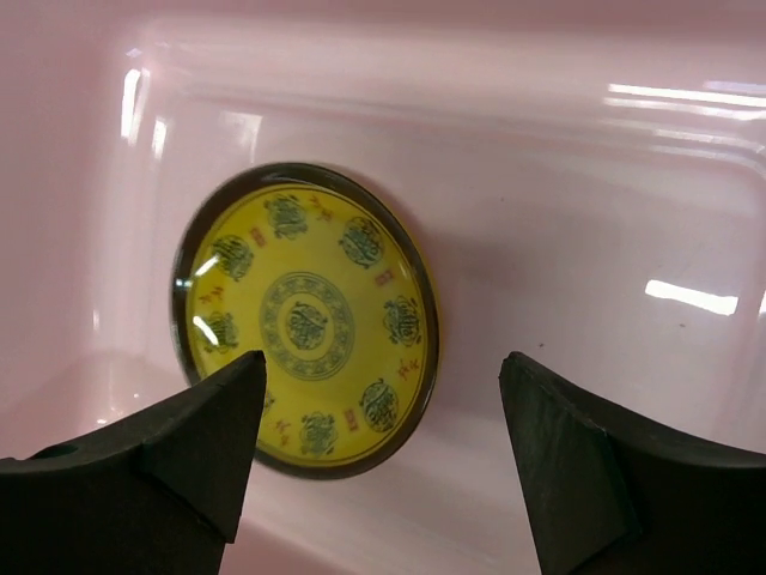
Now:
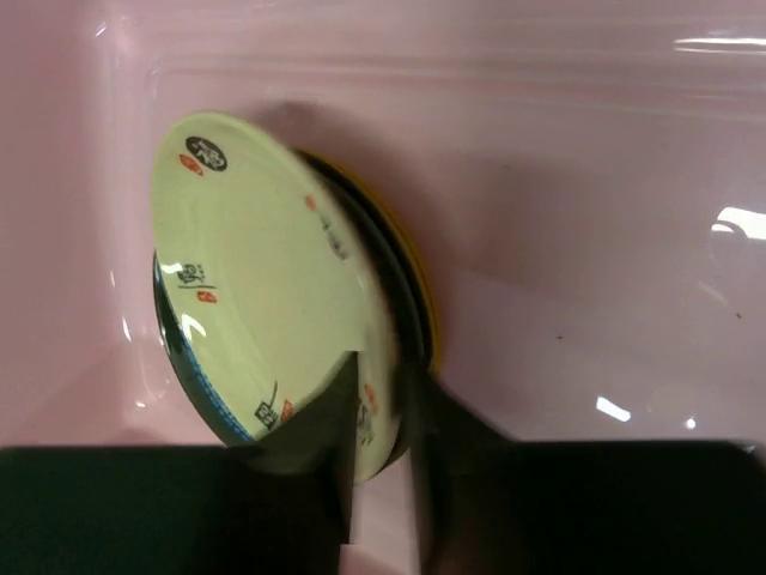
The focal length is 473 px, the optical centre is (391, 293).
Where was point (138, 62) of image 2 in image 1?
[164, 85]
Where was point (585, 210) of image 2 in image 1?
[567, 237]
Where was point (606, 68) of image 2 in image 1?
[587, 130]
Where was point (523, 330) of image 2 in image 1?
[511, 338]
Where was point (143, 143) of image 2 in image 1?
[155, 157]
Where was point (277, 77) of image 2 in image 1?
[304, 110]
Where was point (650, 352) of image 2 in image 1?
[616, 357]
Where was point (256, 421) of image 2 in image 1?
hidden
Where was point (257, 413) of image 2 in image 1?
hidden
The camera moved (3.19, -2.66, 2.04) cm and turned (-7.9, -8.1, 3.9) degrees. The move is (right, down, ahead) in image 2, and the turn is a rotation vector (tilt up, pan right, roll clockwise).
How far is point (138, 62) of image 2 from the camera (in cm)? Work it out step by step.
Same point in image 1: (164, 85)
Lens distortion: small
Corrected for the turn = (164, 85) rotated by (7.9, 8.1, -3.9) degrees = (213, 32)
Parallax in x = 213 − 138 = 75 px
Pixels from centre = 213 − 391 = -178 px
Depth = (focal length × move right − pixels from centre × move ahead) ÷ parallax = (473 × 3.19 − (-178) × 2.04) ÷ 75 = (1508.87 − (-363.12)) ÷ 75 = 1871.99 ÷ 75 = 25.0 cm
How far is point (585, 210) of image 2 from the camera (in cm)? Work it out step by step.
Same point in image 1: (567, 237)
Lens distortion: small
Corrected for the turn = (567, 237) rotated by (7.9, 8.1, -3.9) degrees = (648, 148)
Parallax in x = 648 − 585 = 63 px
Pixels from centre = 648 − 391 = 257 px
Depth = (focal length × move right − pixels from centre × move ahead) ÷ parallax = (473 × 3.19 − 257 × 2.04) ÷ 63 = (1508.87 − 524.28) ÷ 63 = 984.59 ÷ 63 = 15.6 cm
